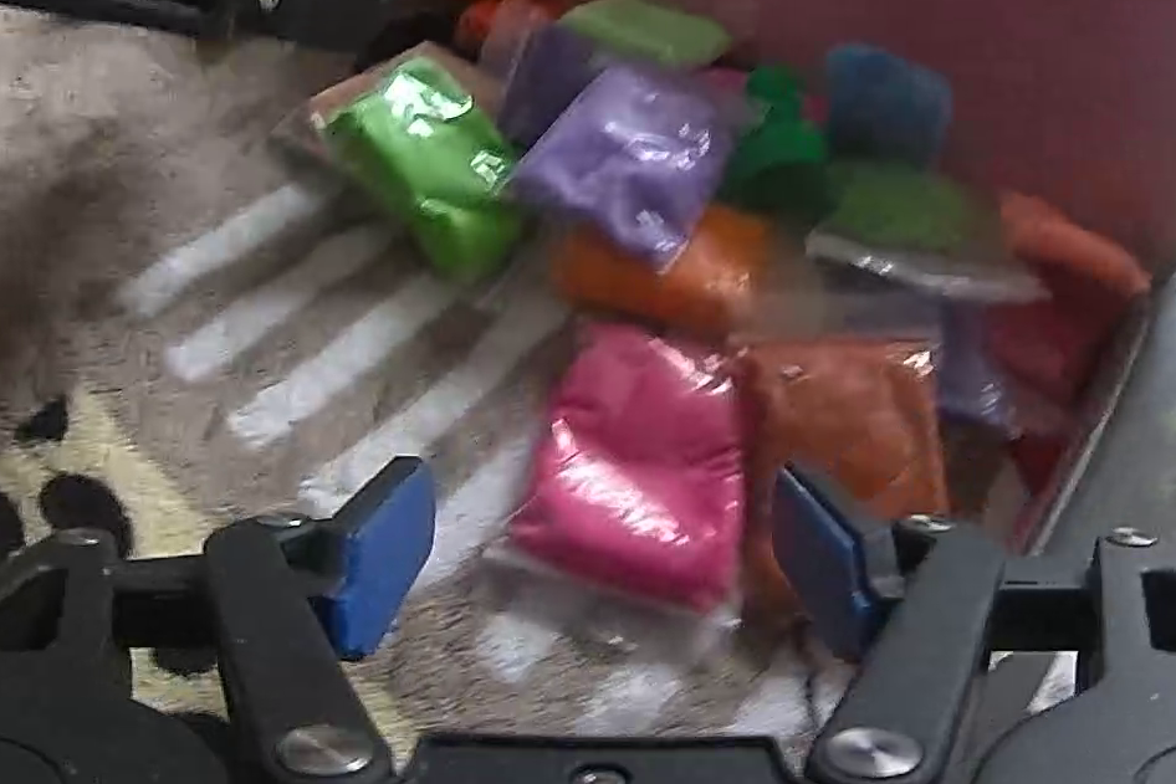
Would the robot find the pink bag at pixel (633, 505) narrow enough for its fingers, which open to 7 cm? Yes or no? yes
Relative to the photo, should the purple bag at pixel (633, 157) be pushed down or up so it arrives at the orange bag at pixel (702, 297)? down
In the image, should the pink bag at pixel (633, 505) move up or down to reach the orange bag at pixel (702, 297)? up
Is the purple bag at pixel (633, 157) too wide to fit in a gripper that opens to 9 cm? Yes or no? no
